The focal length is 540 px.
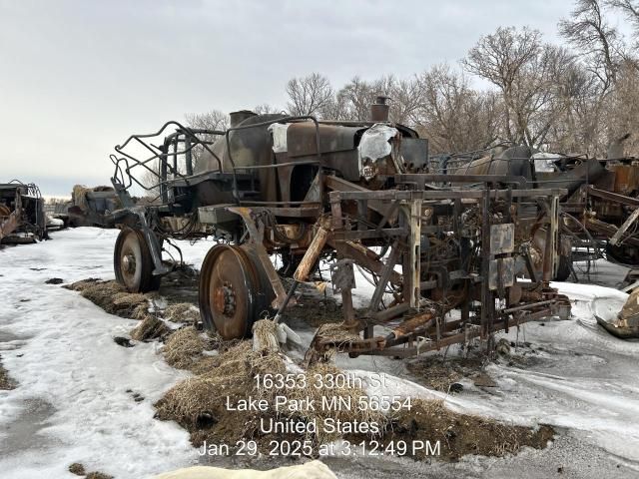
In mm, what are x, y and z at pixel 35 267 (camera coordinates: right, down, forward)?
(-6376, 639, 12047)

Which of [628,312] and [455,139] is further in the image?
[455,139]

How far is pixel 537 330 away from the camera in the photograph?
6.18 metres

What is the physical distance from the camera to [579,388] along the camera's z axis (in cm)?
441

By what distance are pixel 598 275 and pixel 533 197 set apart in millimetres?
6969

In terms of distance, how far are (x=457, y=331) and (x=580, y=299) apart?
2647mm

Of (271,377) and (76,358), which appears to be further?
(76,358)

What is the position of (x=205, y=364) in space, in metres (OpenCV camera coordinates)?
(-1.03, 1.13, 4.85)

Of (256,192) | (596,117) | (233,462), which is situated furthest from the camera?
(596,117)

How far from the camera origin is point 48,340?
5902 mm

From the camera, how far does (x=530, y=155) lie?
11141 millimetres

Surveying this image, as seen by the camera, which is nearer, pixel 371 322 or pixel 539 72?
pixel 371 322

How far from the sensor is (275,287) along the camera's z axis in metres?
5.06

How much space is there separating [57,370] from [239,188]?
2.88 m

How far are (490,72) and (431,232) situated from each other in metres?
28.5

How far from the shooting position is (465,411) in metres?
3.79

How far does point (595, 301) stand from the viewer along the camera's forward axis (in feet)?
21.4

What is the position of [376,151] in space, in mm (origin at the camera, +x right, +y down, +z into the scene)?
(598, -920, 5590)

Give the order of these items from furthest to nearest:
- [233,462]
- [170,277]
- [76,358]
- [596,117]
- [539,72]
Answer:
[539,72] → [596,117] → [170,277] → [76,358] → [233,462]

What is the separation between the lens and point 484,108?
103 ft

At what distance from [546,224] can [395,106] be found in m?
28.6

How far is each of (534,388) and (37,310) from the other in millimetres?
6384

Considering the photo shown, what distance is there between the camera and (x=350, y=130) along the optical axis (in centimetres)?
575
